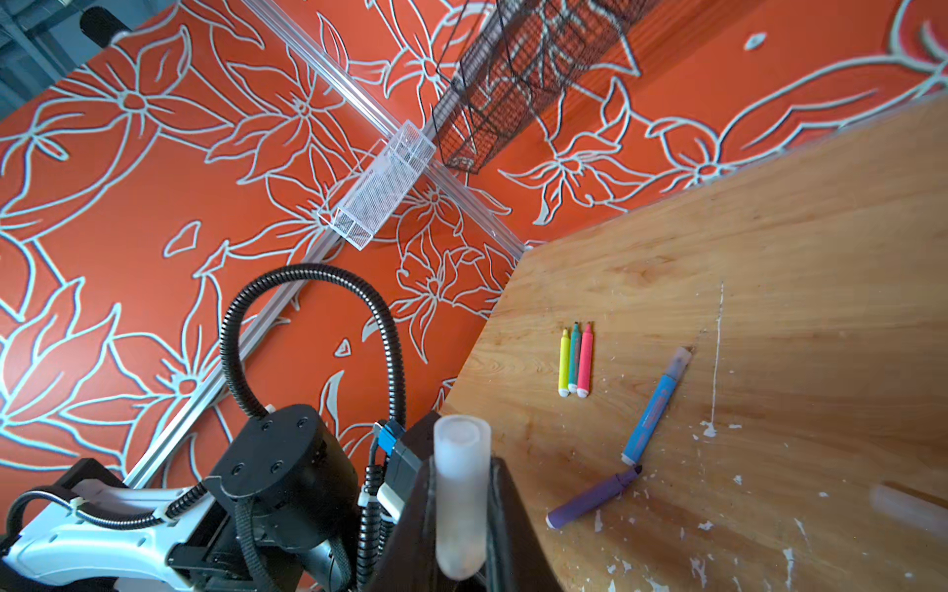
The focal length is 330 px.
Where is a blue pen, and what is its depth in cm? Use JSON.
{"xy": [633, 451], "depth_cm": 34.5}
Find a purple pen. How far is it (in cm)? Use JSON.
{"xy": [613, 486], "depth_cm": 34.1}
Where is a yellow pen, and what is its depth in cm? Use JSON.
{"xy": [564, 340], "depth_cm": 54.5}
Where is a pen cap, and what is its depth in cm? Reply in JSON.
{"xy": [462, 432], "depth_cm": 8.3}
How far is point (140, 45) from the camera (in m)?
0.660
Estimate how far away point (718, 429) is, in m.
0.307
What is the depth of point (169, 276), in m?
0.633
